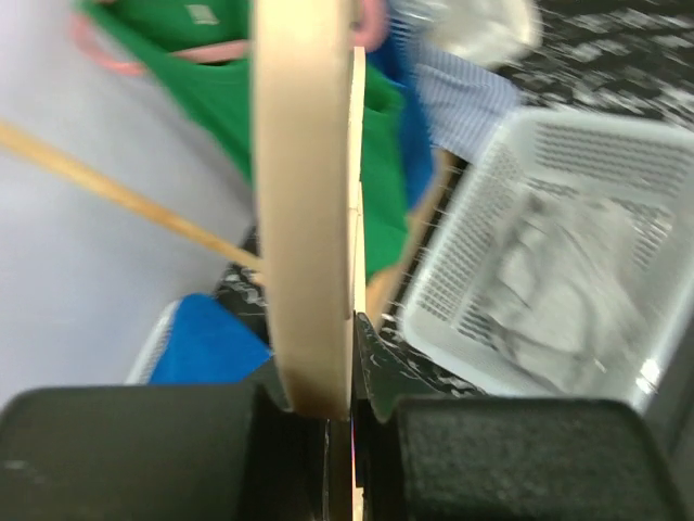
d_depth(point (x=635, y=143), point (x=624, y=499)) (mm) = 463
point (x=641, y=70) distance to camera (mm) = 606
point (x=368, y=358) vs point (x=398, y=335) farther = point (x=398, y=335)
point (x=426, y=216) depth estimate (mm) = 679
camera range to point (x=28, y=378) (mm) = 622
